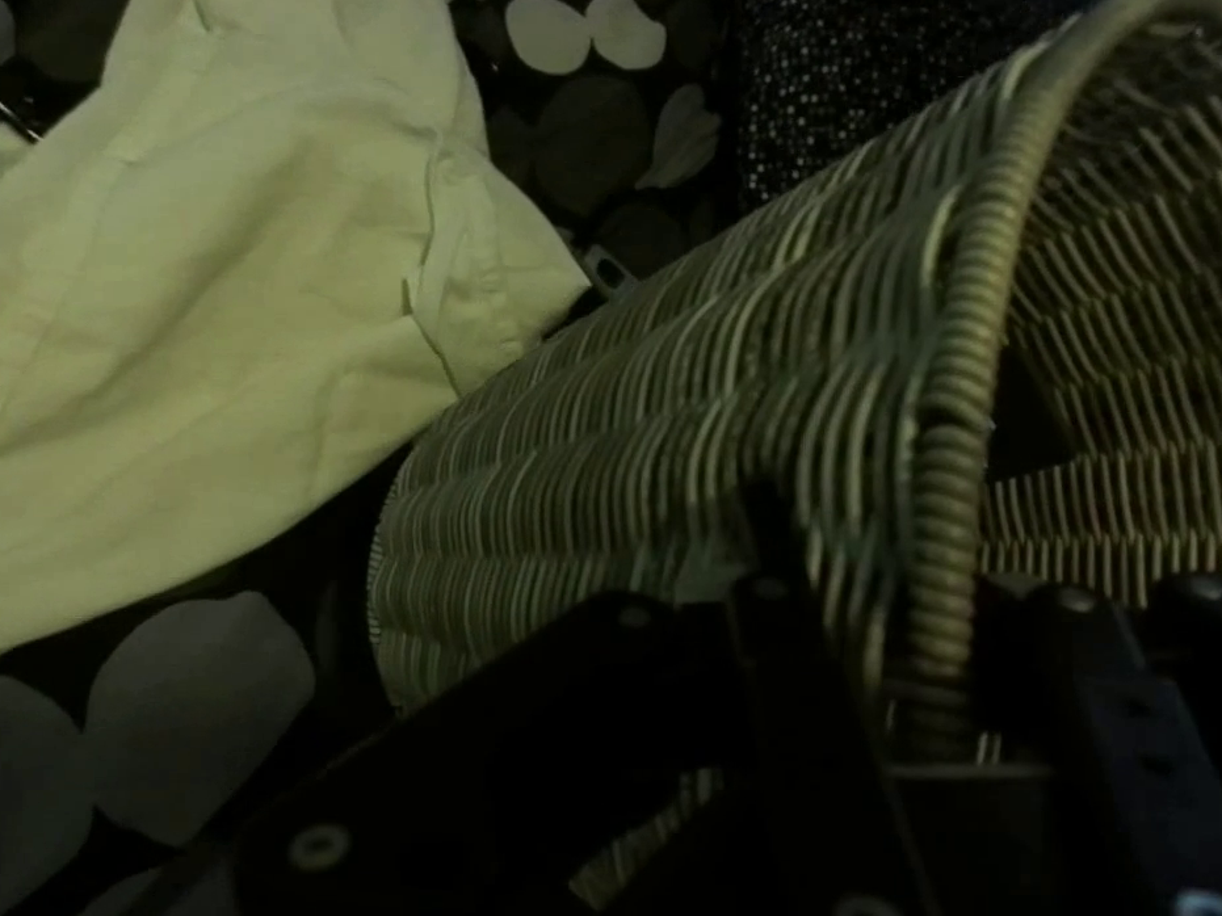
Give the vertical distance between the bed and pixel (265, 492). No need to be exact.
It's 0 millimetres up.
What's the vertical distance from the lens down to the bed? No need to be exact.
The camera is at 431 millimetres.
